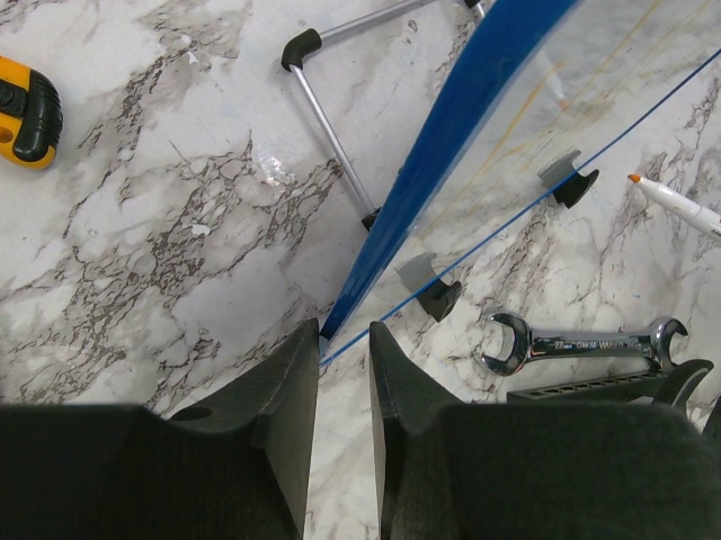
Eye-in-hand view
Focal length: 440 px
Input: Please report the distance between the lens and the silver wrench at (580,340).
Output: ~31.6 cm
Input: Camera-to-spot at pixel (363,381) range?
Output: ~25.0 cm
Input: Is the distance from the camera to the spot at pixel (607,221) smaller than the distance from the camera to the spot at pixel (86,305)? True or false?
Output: false
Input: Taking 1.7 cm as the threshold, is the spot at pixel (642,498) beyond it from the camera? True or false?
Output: true
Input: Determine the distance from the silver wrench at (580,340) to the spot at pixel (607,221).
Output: ~10.2 cm
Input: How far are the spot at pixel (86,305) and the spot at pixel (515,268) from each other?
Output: ~25.2 cm
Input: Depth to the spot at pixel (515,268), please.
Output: ~30.3 cm
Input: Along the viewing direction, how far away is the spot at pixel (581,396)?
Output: ~29.6 cm
